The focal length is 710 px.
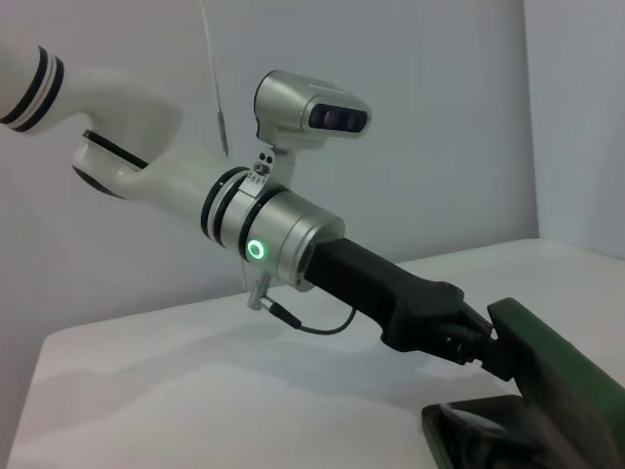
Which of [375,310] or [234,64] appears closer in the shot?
[375,310]

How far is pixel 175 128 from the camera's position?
1.713 ft

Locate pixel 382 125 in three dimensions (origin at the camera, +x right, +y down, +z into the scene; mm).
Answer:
(82, -129, 840)

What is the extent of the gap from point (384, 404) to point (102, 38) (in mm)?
463

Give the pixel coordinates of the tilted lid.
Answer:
(578,393)

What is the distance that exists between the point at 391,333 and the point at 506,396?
11.0cm

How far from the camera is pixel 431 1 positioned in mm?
820

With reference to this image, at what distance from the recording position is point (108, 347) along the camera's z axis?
27.48 inches

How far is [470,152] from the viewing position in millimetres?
884

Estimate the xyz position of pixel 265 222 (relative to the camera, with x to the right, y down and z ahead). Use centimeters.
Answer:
(-3.2, -0.8, 47.9)

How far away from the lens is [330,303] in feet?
2.475

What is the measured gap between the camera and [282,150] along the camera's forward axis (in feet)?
1.646

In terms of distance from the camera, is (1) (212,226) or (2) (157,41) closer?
(1) (212,226)

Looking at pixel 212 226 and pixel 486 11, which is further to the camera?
pixel 486 11

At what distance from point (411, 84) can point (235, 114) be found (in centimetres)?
21.2

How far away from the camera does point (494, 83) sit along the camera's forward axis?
871 millimetres

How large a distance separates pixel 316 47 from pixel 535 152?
1.001 feet

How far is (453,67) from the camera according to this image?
0.848m
